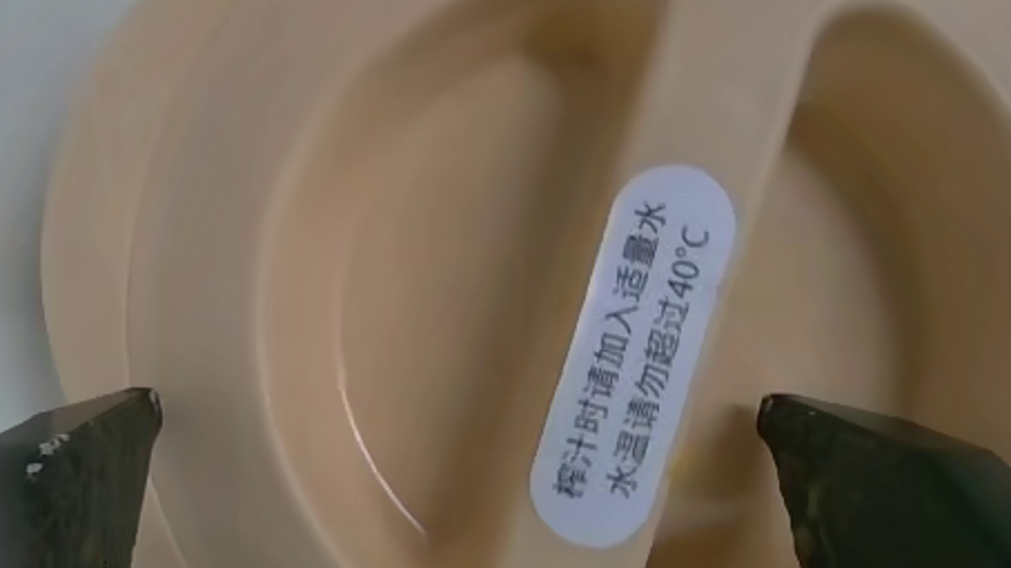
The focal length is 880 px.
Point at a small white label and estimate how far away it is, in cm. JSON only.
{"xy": [615, 415], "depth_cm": 8.5}
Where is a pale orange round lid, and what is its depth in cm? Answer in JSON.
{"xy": [511, 81], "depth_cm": 10.1}
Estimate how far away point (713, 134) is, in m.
0.085
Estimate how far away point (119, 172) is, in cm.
9.9
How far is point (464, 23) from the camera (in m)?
0.094
